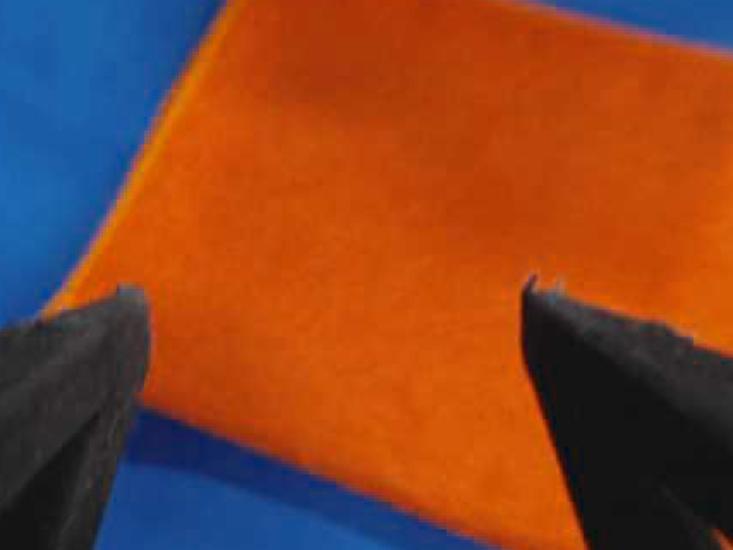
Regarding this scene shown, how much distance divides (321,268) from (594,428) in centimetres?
15.9

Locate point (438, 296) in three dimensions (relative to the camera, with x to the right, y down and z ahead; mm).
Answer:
(18, 5, 278)

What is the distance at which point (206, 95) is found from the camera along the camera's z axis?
0.995 feet

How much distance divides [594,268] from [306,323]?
0.07 meters

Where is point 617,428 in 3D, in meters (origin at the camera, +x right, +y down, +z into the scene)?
(0.027, 0.016, 0.119)

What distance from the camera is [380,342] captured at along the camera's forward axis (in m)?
0.27

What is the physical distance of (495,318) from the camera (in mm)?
275

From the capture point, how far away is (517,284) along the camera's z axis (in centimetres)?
28.0

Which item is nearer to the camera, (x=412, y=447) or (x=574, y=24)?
(x=412, y=447)

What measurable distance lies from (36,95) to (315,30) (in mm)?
81

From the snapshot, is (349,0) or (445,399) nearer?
(445,399)

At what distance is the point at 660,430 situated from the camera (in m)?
0.11

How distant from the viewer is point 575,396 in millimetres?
133

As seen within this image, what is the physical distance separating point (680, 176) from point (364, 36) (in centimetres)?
9.5

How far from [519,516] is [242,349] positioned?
77 mm

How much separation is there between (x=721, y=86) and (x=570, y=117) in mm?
42

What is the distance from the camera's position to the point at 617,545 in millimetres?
129

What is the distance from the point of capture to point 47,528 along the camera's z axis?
120mm

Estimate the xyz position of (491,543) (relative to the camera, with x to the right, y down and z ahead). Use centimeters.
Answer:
(2.8, 6.1, 25.1)

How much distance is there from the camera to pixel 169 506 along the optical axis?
25.3 centimetres
